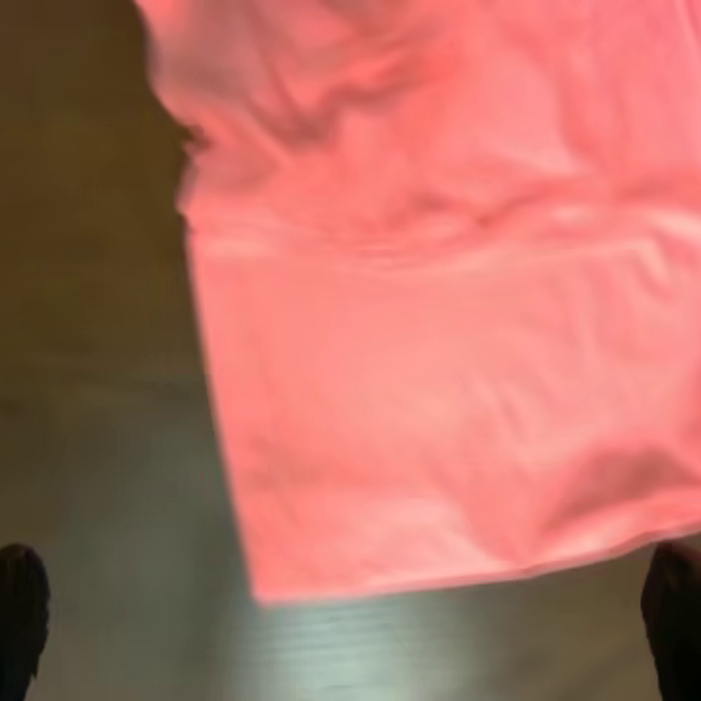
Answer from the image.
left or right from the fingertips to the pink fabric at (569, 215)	right
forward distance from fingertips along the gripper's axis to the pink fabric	27cm
